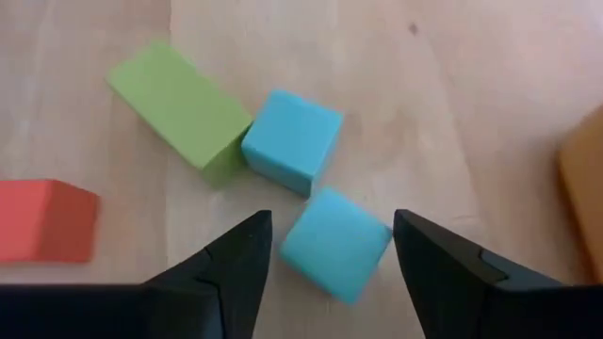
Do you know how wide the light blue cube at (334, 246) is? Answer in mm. about 31 mm
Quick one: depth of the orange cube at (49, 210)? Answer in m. about 0.108 m
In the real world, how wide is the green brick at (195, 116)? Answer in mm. about 28 mm
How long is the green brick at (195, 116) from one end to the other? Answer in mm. about 61 mm
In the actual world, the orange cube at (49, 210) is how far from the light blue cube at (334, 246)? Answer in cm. about 10.2 cm
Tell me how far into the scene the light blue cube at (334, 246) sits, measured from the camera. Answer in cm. about 10.8 cm
